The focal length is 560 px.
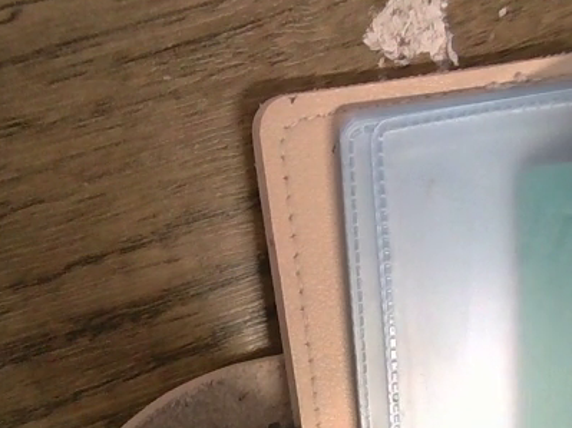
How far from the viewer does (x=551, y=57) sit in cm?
9.9

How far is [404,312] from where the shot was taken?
0.317 feet

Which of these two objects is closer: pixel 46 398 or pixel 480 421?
pixel 46 398

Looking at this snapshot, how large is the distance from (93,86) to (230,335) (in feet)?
0.14

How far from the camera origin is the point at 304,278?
0.09 m

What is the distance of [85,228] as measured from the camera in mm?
79

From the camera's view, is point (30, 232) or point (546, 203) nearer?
point (30, 232)

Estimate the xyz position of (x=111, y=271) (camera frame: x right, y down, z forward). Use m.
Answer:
(-0.026, 0.008, 0.081)

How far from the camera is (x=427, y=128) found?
0.09 meters

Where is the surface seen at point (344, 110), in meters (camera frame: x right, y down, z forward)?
(0.009, -0.015, 0.087)

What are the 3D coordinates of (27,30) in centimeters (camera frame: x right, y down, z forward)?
(-3.3, -2.4, 7.2)

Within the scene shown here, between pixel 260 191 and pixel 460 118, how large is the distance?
0.113 feet

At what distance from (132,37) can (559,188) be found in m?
0.07

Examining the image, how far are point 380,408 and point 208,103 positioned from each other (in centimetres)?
6.0

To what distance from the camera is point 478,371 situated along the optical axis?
0.339 ft

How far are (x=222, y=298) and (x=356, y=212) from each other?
0.03m

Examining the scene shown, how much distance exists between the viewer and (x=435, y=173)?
0.09 metres

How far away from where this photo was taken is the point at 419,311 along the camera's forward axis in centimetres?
9.7

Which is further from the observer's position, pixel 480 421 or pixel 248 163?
pixel 480 421

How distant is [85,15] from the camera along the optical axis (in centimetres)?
7.4

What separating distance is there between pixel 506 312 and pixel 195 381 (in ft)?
0.19
